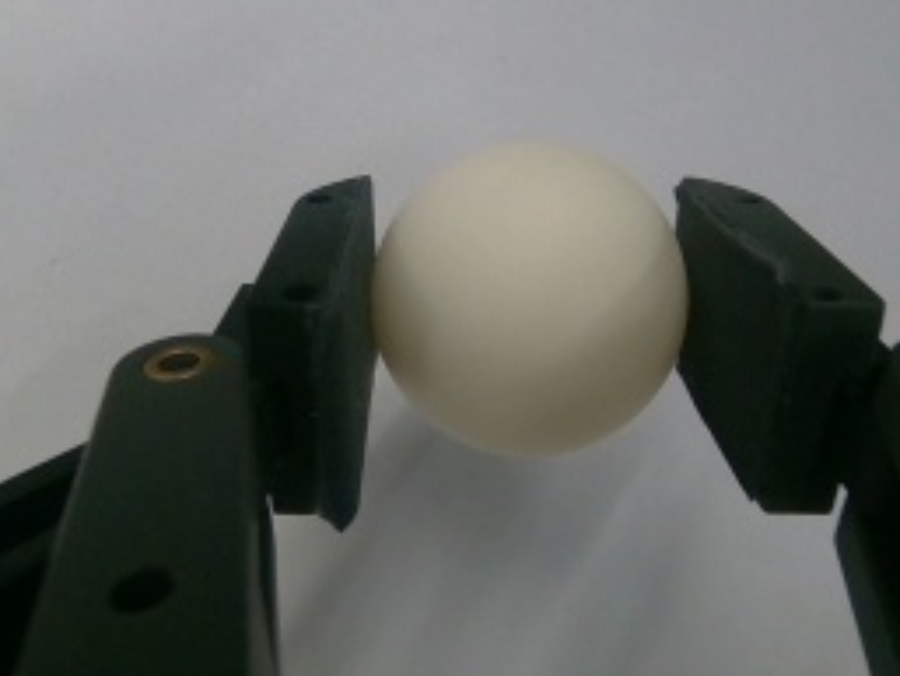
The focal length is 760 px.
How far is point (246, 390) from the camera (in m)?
0.074
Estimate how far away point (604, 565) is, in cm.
13.0
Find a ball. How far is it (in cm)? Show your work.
Pixel: (530, 295)
Edges: (420, 409), (640, 189)
Apparent size = sqrt((640 - 420)^2 + (409 - 189)^2) = 311 px
True size ≈ 3.9 cm
Depth = focal length * true size / apparent size = 760 * 3.9 / 311 = 9.5 cm
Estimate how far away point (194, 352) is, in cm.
7.8
